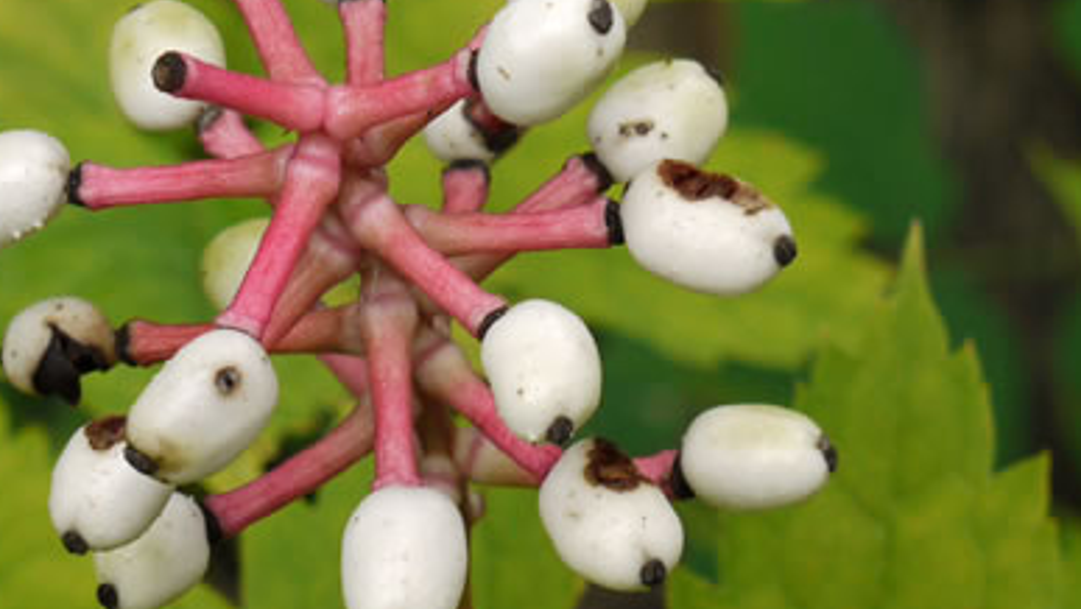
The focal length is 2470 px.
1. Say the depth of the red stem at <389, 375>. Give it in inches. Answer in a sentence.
The red stem at <389, 375> has a depth from the camera of 5.6in.
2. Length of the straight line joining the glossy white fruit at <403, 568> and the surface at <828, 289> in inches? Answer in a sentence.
The distance separating the glossy white fruit at <403, 568> and the surface at <828, 289> is roughly 4.8in.
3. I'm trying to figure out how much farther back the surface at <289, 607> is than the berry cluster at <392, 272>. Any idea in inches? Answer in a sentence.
The surface at <289, 607> sits deeper in the scene than the berry cluster at <392, 272>, by 1.9in.
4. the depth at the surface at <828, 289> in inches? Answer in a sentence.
In camera coordinates, the surface at <828, 289> has a depth of 9.8in.
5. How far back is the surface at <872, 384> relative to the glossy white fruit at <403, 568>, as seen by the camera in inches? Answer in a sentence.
The additional distance from the camera to the surface at <872, 384>, beyond the glossy white fruit at <403, 568>, is 1.7in.
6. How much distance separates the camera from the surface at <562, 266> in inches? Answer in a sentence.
The estimated depth of the surface at <562, 266> from the camera is 9.6in.
